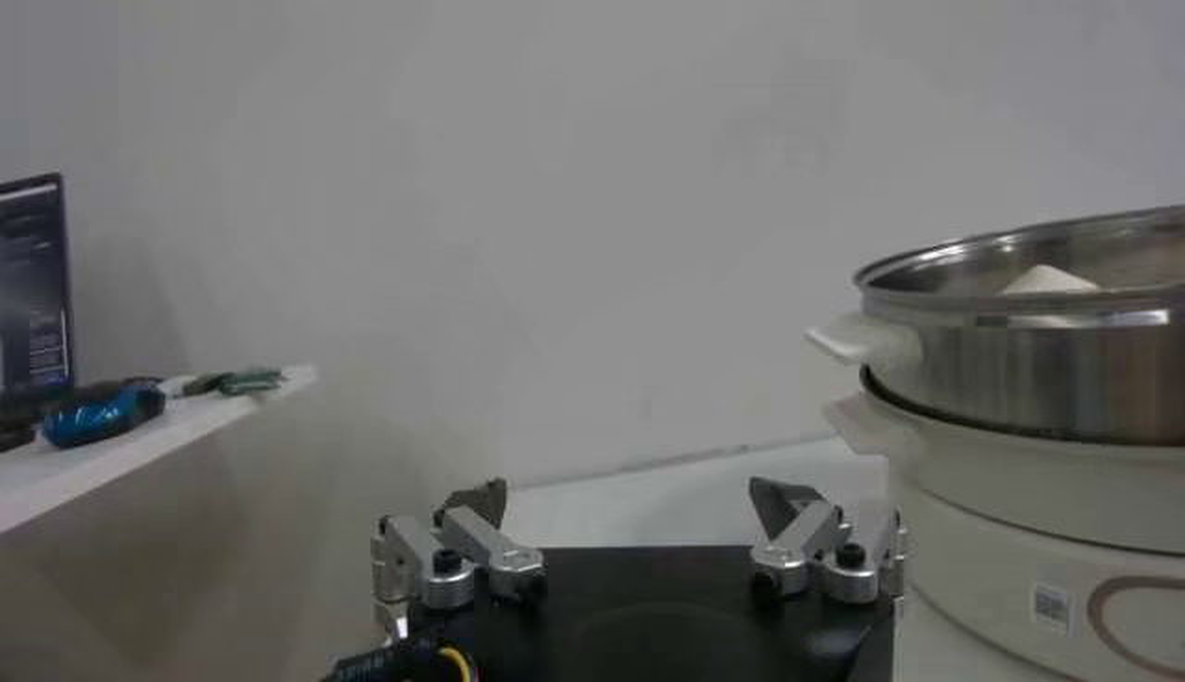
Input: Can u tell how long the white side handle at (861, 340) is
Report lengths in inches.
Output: 2.8 inches.
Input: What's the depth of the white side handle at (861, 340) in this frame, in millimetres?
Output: Looks like 365 millimetres.
